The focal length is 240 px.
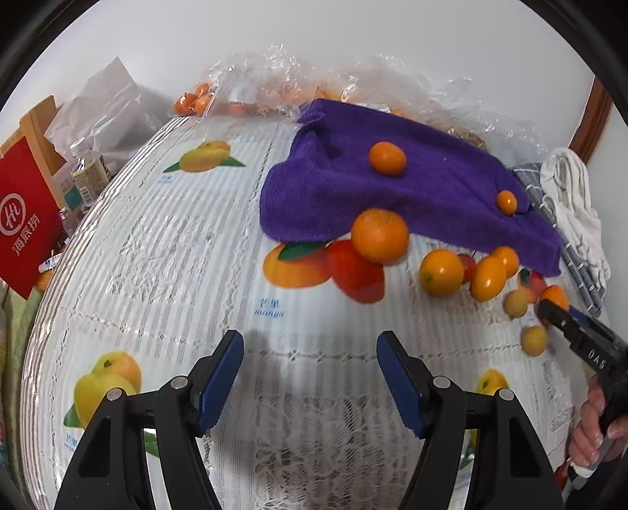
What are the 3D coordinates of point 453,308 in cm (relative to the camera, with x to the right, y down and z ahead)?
(10.6, 2.7, 15.6)

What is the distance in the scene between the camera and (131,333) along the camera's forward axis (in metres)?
0.11

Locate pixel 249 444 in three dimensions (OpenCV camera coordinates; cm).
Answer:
(-3.0, 8.4, 9.3)

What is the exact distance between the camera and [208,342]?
0.398 feet

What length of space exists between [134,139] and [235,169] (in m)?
0.31

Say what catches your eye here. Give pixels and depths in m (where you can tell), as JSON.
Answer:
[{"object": "red paper bag", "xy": [24, 223]}, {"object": "large mandarin", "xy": [379, 235], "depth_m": 0.149}]

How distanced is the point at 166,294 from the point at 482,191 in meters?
0.38

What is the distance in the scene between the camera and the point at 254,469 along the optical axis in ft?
0.28

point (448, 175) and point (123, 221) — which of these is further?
point (448, 175)

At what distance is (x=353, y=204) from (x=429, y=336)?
0.10 m

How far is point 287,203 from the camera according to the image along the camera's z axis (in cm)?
15.6

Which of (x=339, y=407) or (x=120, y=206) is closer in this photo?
(x=339, y=407)

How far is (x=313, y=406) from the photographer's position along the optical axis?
0.362ft

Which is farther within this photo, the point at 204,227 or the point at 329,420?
the point at 204,227

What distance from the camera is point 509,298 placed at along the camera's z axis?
0.509 ft

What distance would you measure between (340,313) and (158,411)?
0.365ft

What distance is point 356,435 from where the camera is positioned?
102mm

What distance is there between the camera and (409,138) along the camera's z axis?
0.955ft
